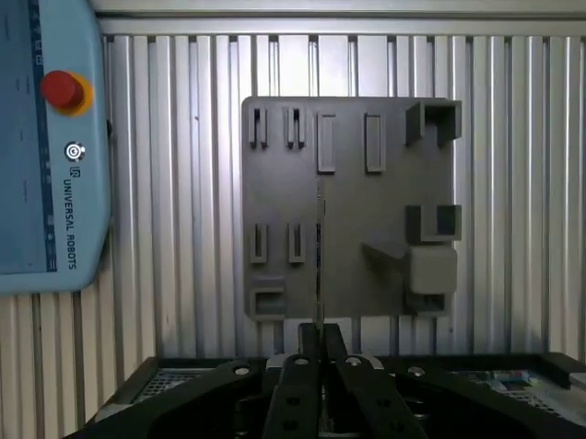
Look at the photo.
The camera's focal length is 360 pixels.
(1) Checking: how far is the surface at 201,248 from my camera right now?
Solution: Roughly 36.1 cm
(2) Answer this for the image: the surface at 415,54 closer to the camera than the surface at 55,152?
Solution: No
(3) Can you tell how far the surface at 130,298 is from the camera?
Solution: Roughly 35.5 cm
(4) Find the distance between the surface at 130,298 and the surface at 525,266.
Solution: Roughly 40.4 cm
(5) Going by depth from the camera, is the surface at 525,266 the nearer one relative to the surface at 516,389?
Solution: No
(6) How far is the surface at 499,78 from where the picture was taken?
Solution: Roughly 37.2 cm
